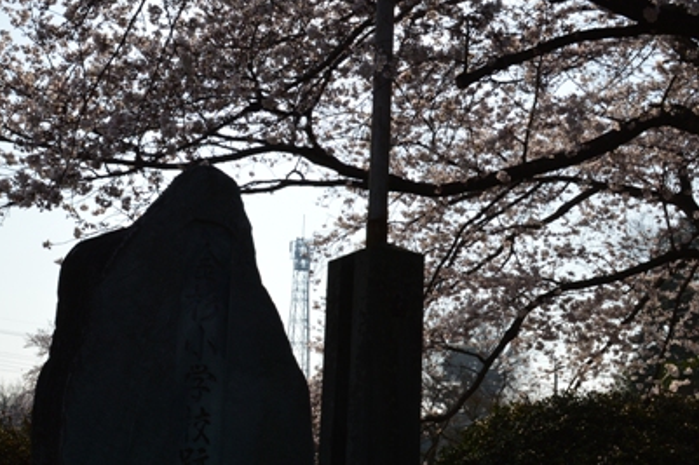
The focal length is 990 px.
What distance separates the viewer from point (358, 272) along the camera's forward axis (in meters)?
6.70

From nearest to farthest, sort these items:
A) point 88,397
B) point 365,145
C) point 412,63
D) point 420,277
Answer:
point 88,397 → point 420,277 → point 412,63 → point 365,145

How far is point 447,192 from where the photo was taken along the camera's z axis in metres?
9.03

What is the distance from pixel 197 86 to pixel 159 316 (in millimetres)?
5100

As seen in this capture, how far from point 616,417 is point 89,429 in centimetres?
476

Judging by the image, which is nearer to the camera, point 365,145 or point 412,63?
point 412,63

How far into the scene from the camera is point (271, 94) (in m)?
8.83

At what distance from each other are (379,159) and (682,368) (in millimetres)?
10961

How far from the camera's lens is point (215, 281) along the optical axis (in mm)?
4465

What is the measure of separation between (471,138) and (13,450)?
578 cm

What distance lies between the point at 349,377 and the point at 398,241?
5.12 meters

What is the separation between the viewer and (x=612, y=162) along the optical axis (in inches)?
445

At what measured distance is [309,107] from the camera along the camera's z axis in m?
9.16

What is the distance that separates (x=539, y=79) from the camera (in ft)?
31.4

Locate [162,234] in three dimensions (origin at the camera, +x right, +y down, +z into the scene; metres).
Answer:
(-0.82, 0.01, 4.32)

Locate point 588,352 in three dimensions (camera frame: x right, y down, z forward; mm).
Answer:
(2954, 1491, 12602)

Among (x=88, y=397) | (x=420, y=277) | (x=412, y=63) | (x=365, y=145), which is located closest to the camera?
(x=88, y=397)

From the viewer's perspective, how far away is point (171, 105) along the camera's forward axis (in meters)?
8.93

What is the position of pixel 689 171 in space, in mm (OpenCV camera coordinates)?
(3709, -671, 11149)

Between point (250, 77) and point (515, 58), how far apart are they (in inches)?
100

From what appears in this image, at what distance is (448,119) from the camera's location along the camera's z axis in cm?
1038

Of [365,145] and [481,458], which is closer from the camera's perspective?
[481,458]

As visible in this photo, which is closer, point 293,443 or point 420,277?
point 293,443
